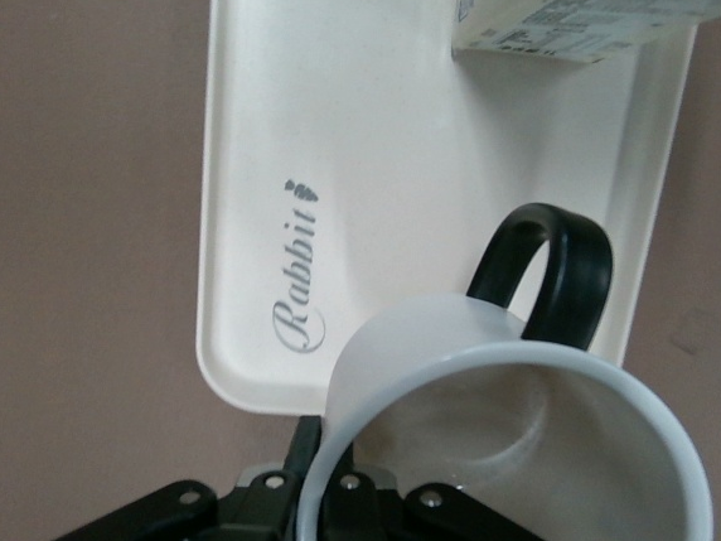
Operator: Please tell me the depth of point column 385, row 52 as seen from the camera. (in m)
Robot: 0.228
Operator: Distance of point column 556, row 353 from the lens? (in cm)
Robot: 10.9
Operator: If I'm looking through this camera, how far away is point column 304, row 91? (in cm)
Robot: 22.9
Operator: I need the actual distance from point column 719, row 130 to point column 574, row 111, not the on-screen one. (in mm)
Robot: 79
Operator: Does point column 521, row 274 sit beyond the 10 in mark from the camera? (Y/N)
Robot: N.
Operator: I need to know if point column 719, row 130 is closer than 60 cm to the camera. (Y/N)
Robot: Y.
